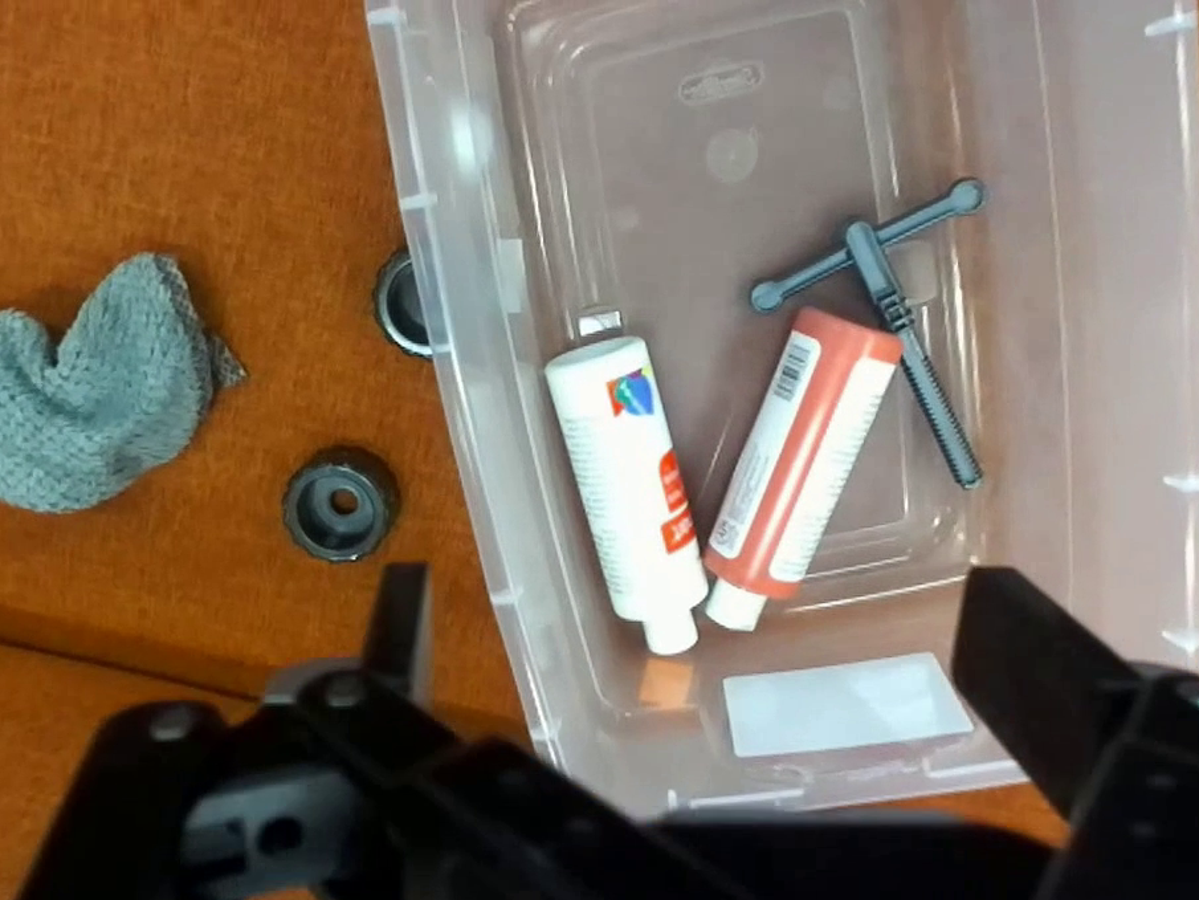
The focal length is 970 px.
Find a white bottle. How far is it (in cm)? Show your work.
Position in the image: (624, 477)
Edge pixels: (585, 512), (683, 485)
Size in the image = √((683 - 585)² + (512 - 485)²) = 102 px
True size ≈ 5.3 cm
Distance from the camera = focal length × true size / size in the image = 970 × 5.3 / 102 = 50.4 cm
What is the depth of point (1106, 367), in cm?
39.9
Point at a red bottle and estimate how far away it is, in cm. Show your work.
Position in the image: (807, 452)
Edge pixels: (740, 454), (840, 493)
Size in the image = √((840 - 740)² + (493 - 454)²) = 107 px
True size ≈ 5.2 cm
Distance from the camera = focal length × true size / size in the image = 970 × 5.2 / 107 = 47.1 cm
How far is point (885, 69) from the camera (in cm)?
46.7
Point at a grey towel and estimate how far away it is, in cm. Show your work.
Position in the image: (57, 398)
Edge pixels: (38, 322), (101, 503)
Size in the image = √((101 - 38)² + (503 - 322)²) = 192 px
True size ≈ 9.6 cm
Distance from the camera = focal length × true size / size in the image = 970 × 9.6 / 192 = 48.5 cm
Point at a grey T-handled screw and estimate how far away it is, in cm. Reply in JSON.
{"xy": [910, 330], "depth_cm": 47.8}
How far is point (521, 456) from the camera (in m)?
0.456
